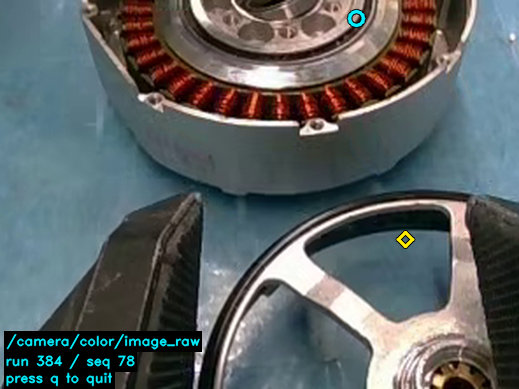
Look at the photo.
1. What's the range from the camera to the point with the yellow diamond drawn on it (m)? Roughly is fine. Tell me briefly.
Roughly 0.15 m from the viewpoint.
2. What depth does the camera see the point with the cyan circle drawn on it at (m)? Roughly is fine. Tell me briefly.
It's roughly 0.16 m from the lens.
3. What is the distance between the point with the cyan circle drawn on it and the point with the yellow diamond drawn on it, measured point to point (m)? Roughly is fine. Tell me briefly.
0.05 m
